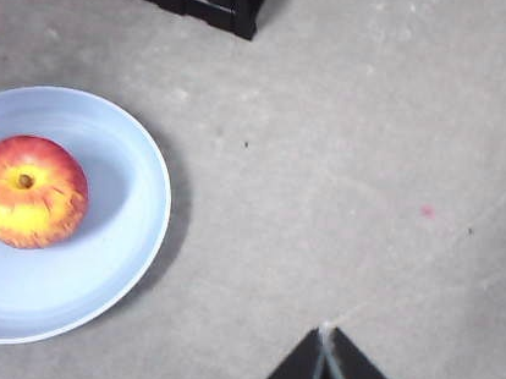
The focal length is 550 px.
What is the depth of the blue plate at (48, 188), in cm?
42.2
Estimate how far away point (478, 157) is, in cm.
47.2
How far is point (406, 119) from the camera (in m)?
0.480
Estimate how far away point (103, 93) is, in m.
0.465
